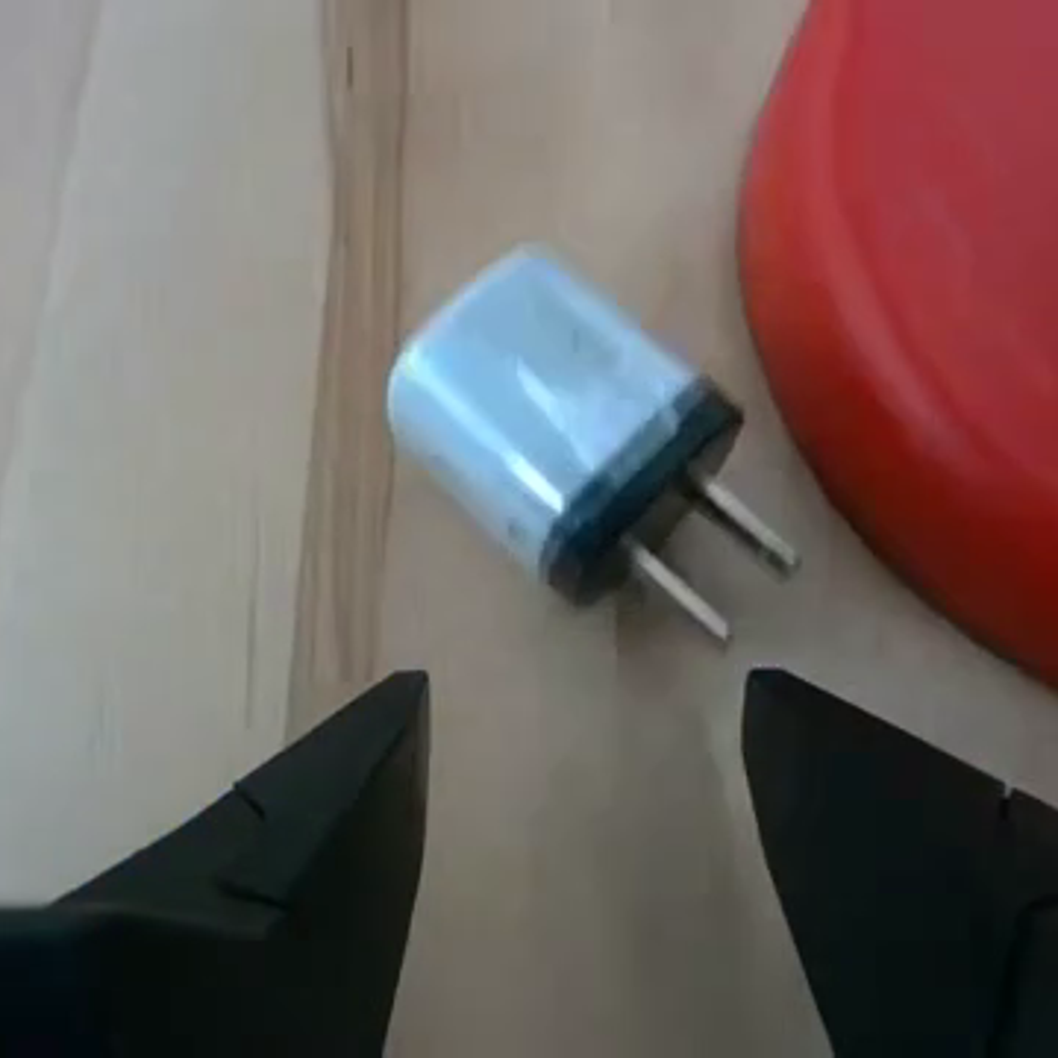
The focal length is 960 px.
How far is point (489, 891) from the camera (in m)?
0.117
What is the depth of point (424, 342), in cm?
11.1
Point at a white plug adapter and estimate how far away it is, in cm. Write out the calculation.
Pixel: (545, 398)
Opposite edges: (511, 550), (684, 362)
Span in the image = √((684 - 511)² + (550 - 362)²) = 255 px
Real span ≈ 2.9 cm
Depth = focal length · real span / span in the image = 960 · 2.9 / 255 = 10.9 cm
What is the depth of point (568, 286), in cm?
11.2
